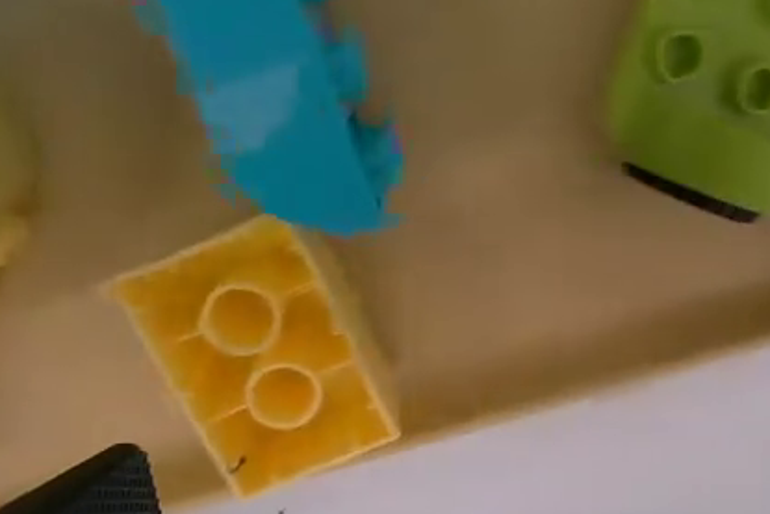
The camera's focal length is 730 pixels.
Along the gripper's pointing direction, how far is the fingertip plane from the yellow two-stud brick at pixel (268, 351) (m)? Around 0.037 m forward.
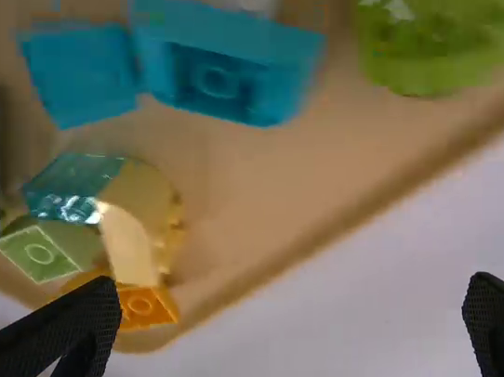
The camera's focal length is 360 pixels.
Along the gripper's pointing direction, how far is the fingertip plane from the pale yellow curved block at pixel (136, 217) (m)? Around 0.051 m forward.
